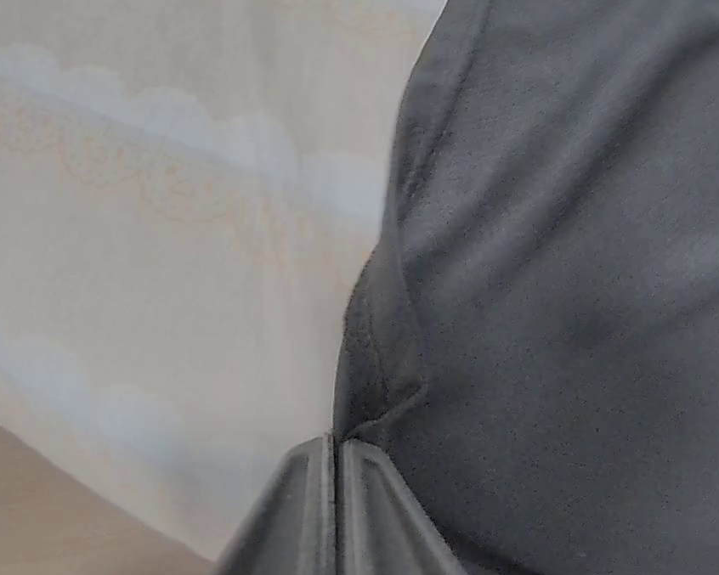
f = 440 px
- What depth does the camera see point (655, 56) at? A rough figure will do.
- 13 centimetres
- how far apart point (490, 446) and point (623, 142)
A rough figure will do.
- 10 centimetres
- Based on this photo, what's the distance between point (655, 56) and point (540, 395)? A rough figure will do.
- 13 centimetres
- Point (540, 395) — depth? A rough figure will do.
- 11 centimetres
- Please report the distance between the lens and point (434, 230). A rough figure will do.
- 11 centimetres
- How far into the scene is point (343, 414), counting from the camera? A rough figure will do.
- 11 centimetres
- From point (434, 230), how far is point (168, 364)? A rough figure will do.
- 7 centimetres
